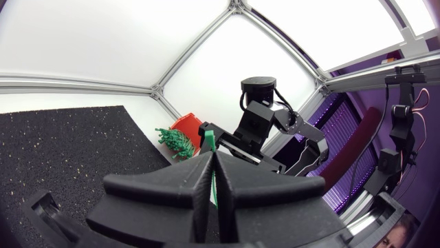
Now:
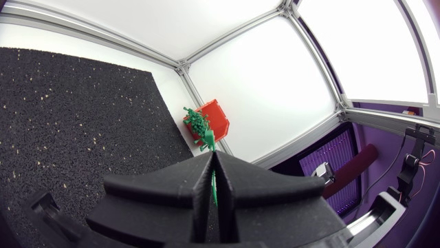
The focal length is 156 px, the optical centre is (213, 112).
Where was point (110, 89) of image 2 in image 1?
[86, 129]
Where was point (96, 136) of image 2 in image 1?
[79, 167]
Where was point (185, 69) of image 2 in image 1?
[159, 92]
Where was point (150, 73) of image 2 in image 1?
[122, 106]
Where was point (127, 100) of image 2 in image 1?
[102, 134]
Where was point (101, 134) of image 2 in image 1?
[83, 165]
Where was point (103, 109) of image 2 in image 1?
[82, 146]
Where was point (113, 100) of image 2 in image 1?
[90, 137]
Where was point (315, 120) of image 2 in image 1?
[298, 103]
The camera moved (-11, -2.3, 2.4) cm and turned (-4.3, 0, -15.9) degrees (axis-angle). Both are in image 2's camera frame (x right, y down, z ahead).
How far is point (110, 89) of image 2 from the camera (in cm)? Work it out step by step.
Same point in image 1: (86, 129)
Lens distortion: too large to triangulate
Depth ≈ 29.6 cm
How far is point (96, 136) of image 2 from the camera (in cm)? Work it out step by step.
Same point in image 1: (79, 167)
Lens distortion: too large to triangulate
Depth ≈ 21.3 cm
